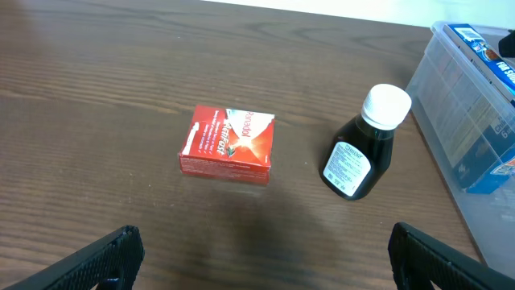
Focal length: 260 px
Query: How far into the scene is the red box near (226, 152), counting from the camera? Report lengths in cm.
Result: 24.3 centimetres
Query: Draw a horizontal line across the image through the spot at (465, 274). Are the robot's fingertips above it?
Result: Yes
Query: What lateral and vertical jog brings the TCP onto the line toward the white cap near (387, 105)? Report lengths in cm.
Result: 9.0 centimetres to the right / 1.7 centimetres up
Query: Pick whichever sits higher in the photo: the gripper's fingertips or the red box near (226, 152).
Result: The red box near (226, 152)
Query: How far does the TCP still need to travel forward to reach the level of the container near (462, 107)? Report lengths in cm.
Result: 20.0 centimetres
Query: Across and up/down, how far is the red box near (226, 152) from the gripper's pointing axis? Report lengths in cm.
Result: 3.0 centimetres to the left / 4.0 centimetres down
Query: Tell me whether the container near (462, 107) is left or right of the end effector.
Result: Right
